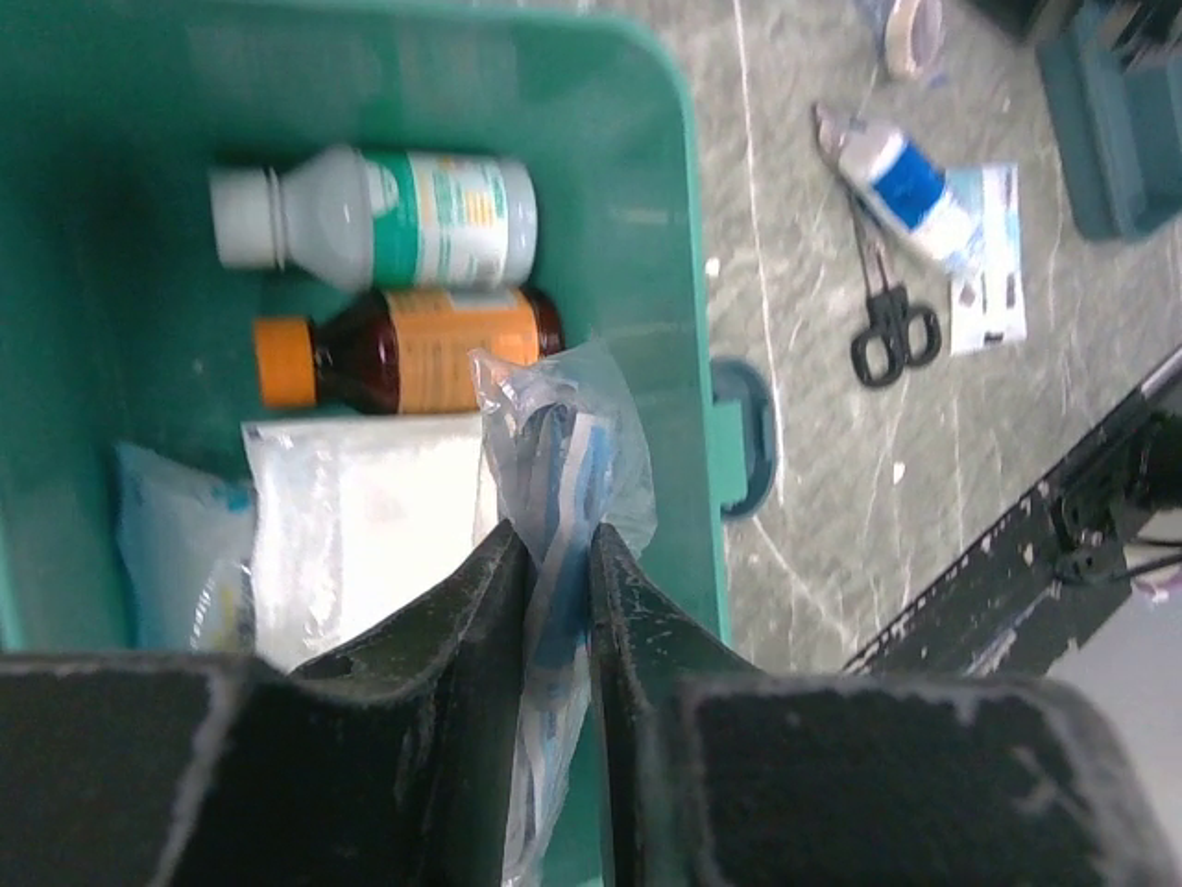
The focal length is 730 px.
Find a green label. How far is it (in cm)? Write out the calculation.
Location: (388, 170)
Opposite edges: (389, 154), (399, 285)
Apparent span = √((399 − 389)² + (285 − 154)²) = 131 px
Physical span ≈ 4.0 cm
Distance = focal length × physical span ÷ apparent span = 730 × 4.0 ÷ 131 = 22.3 cm
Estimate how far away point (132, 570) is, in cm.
20.9
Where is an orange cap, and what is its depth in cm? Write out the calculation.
Location: (281, 337)
Opposite edges: (281, 319), (289, 407)
Apparent span = √((289 − 281)² + (407 − 319)²) = 88 px
Physical span ≈ 2.8 cm
Distance = focal length × physical span ÷ apparent span = 730 × 2.8 ÷ 88 = 23.2 cm
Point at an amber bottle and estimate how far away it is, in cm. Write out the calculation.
Location: (392, 355)
Opposite edges: (409, 291), (409, 413)
Apparent span = 413 − 291 = 122 px
Physical span ≈ 4.0 cm
Distance = focal length × physical span ÷ apparent span = 730 × 4.0 ÷ 122 = 23.9 cm
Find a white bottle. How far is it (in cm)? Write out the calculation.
Location: (396, 220)
Opposite edges: (215, 218), (536, 218)
Apparent span = 536 − 215 = 321 px
Physical span ≈ 9.8 cm
Distance = focal length × physical span ÷ apparent span = 730 × 9.8 ÷ 321 = 22.3 cm
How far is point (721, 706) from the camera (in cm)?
3.2
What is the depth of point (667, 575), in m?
0.21
